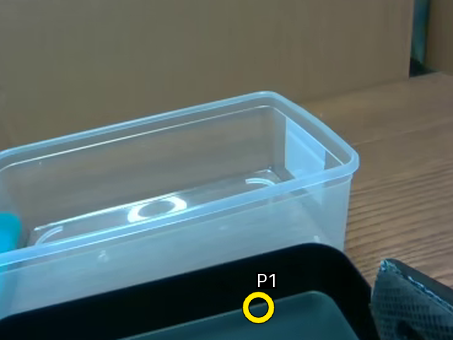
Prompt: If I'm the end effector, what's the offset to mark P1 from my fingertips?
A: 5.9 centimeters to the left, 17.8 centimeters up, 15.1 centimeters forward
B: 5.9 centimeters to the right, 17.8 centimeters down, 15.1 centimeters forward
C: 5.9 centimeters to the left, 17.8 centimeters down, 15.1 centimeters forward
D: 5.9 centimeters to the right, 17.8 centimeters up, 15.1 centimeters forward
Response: B

